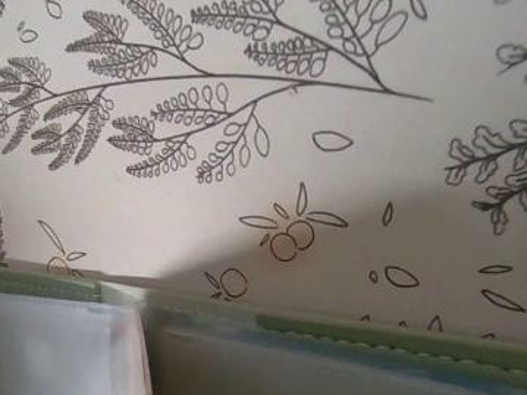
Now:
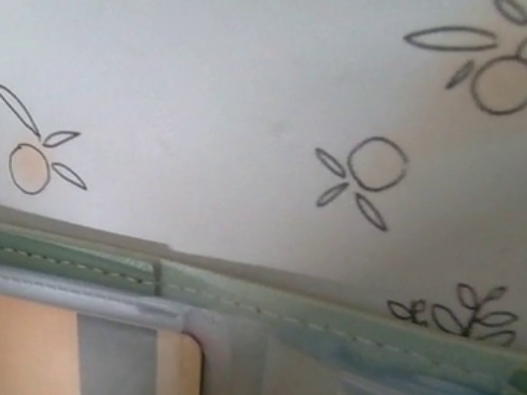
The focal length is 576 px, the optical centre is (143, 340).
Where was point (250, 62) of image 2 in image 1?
[170, 223]
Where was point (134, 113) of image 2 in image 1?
[114, 245]
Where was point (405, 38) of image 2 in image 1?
[239, 219]
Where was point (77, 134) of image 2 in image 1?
[84, 254]
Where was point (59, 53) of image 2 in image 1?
[75, 208]
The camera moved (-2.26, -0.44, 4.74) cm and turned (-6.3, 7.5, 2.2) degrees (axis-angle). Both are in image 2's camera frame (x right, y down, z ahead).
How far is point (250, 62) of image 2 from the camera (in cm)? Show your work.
Same point in image 1: (170, 223)
Lens distortion: small
With the camera's turn undone = (170, 223) rotated by (6.3, -7.5, -2.2) degrees = (88, 155)
Parallax in x = 88 - 250 = -162 px
Pixels from centre = 88 - 143 = -55 px
Depth = (focal length * move right - pixels from centre * move ahead) / parallax = (576 * (-2.26) - (-55) * 4.74) / (-162) = (-1301.76 - (-260.7)) / (-162) = -1041.06 / (-162) = 6.4 cm
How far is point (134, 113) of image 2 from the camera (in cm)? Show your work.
Same point in image 1: (114, 245)
Lens distortion: small
With the camera's turn undone = (114, 245) rotated by (6.3, -7.5, -2.2) degrees = (31, 179)
Parallax in x = 31 - 134 = -103 px
Pixels from centre = 31 - 143 = -112 px
Depth = (focal length * move right - pixels from centre * move ahead) / parallax = (576 * (-2.26) - (-112) * 4.74) / (-103) = (-1301.76 - (-530.88)) / (-103) = -770.88 / (-103) = 7.5 cm
